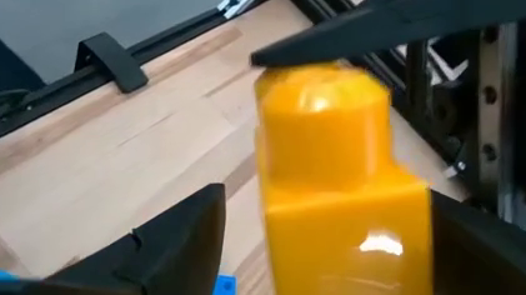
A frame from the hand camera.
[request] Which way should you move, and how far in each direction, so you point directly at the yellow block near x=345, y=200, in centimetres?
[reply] 0.2 cm right / 1.5 cm up.
